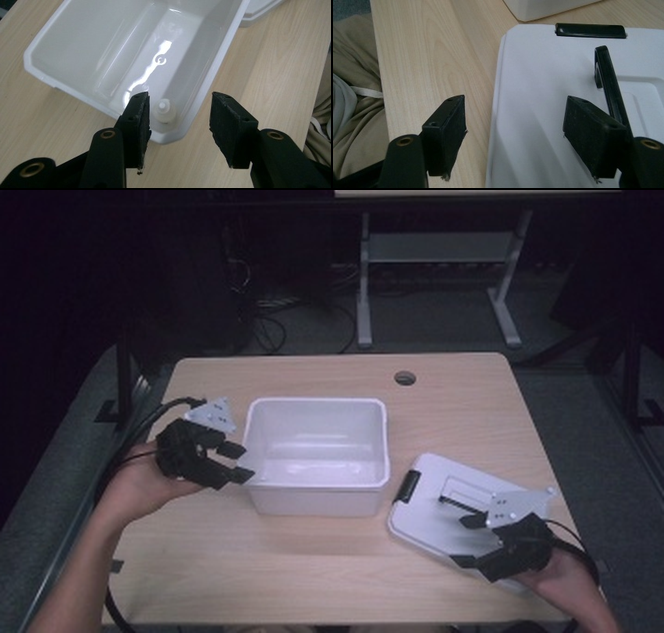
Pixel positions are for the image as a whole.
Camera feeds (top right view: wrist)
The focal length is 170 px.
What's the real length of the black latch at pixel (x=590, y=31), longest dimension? Approximately 0.068 metres
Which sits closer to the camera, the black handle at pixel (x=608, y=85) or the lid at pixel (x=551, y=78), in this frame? The black handle
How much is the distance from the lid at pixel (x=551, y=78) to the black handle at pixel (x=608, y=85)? Approximately 0.054 metres
